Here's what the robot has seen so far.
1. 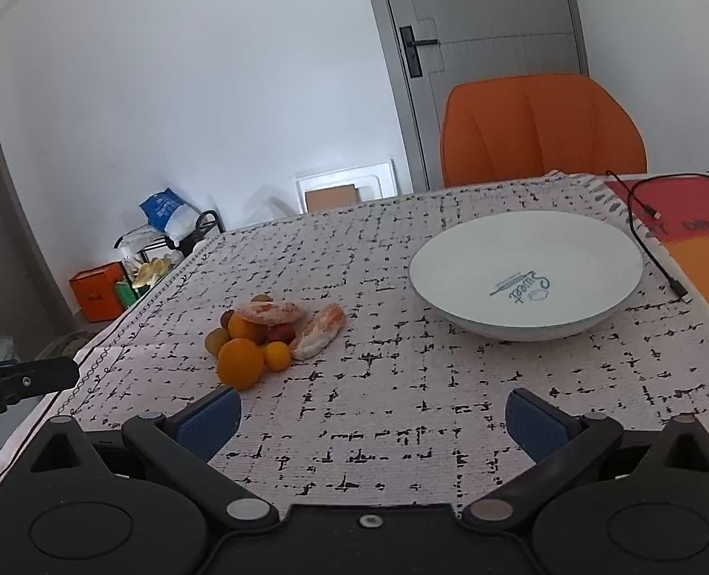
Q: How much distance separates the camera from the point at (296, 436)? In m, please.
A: 0.270
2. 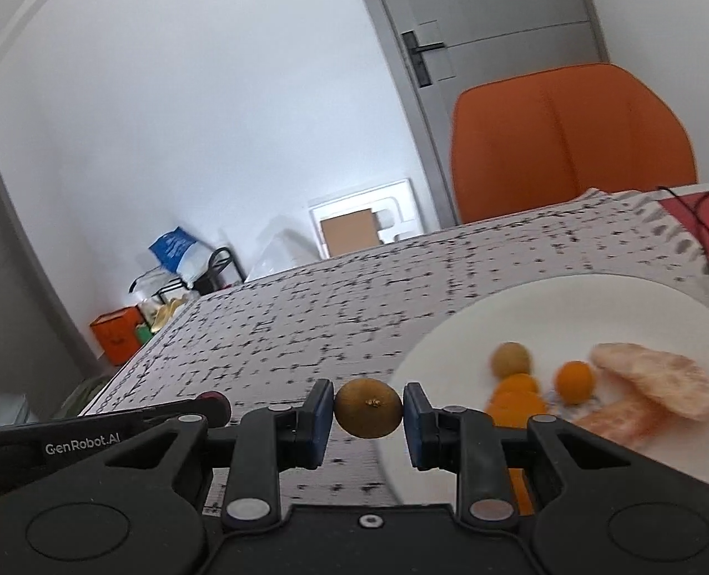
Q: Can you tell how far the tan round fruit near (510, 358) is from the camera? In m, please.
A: 0.232
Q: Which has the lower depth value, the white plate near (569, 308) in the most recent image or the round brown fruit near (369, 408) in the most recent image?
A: round brown fruit
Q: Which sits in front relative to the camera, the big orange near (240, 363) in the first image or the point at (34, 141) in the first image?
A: big orange near (240, 363) in the first image
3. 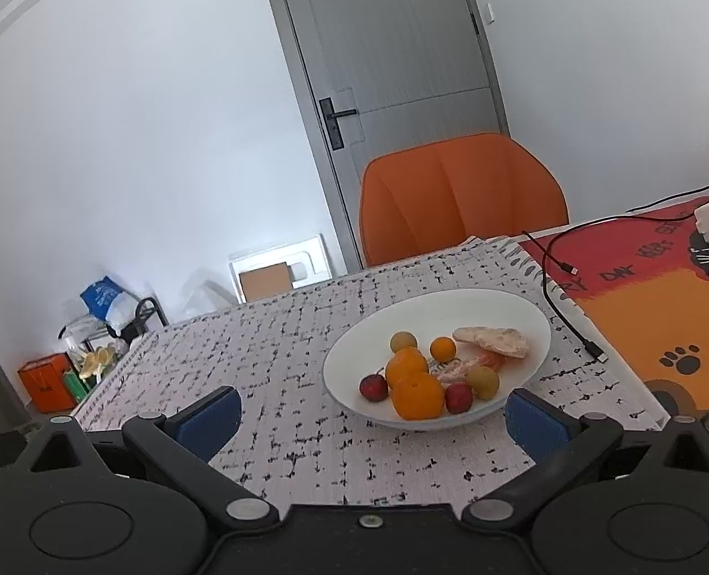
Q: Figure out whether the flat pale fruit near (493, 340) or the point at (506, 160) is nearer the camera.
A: flat pale fruit near (493, 340)
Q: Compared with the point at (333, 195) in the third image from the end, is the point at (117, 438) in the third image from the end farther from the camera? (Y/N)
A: N
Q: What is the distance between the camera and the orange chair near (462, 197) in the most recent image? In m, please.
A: 0.916
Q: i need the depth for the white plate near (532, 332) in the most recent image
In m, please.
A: 0.342
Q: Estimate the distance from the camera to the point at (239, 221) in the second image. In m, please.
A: 1.943
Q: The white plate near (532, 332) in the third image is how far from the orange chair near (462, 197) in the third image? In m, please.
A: 0.633
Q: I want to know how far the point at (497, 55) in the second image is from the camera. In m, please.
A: 1.352
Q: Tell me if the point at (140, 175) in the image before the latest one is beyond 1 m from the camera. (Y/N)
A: Y
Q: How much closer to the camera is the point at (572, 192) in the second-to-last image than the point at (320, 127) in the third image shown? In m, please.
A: 1.048
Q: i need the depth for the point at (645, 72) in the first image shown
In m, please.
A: 0.971
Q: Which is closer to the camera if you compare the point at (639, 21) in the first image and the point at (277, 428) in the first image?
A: point at (277, 428) in the first image
